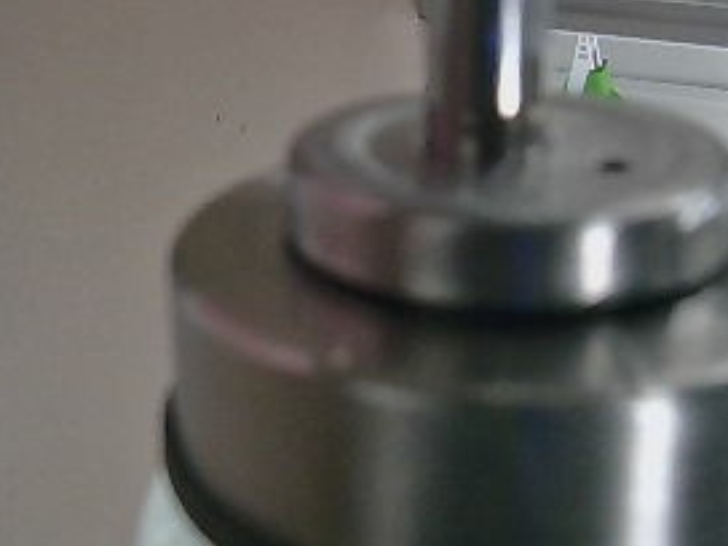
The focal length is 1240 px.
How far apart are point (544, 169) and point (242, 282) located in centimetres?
5.5

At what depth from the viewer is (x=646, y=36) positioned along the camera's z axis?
0.569 metres

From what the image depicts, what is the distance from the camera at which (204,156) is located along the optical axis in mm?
442

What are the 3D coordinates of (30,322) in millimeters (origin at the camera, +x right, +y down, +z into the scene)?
(-97, 14, 361)

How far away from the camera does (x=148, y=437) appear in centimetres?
44.0

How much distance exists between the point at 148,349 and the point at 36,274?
7.6 centimetres

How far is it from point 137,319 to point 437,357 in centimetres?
25.0

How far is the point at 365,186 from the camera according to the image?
20.1 centimetres

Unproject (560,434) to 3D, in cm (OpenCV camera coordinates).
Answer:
(2.8, 2.3, 17.9)

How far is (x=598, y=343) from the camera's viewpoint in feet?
0.626

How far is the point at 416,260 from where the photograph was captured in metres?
0.192

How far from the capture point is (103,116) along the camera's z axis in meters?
0.376

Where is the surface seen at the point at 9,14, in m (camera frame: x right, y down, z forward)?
(-0.094, -0.069, 0.326)

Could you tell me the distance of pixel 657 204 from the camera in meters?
0.200

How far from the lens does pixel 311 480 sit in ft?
0.613
